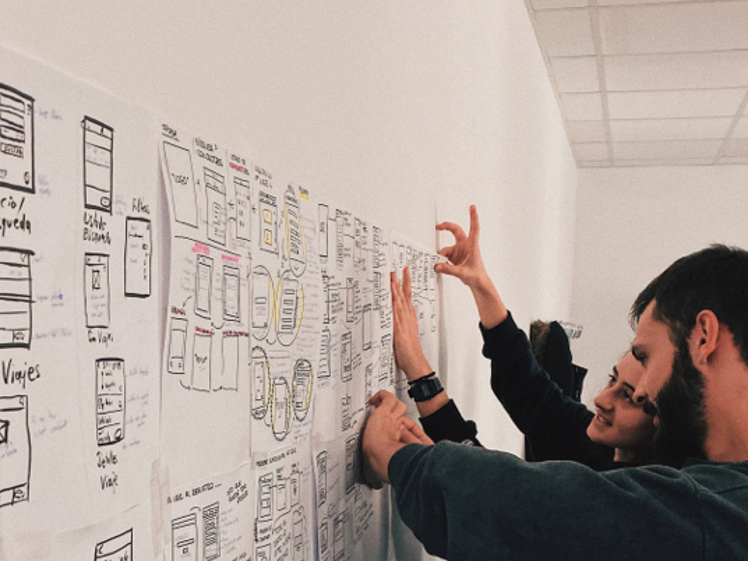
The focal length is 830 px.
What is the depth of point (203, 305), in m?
0.791
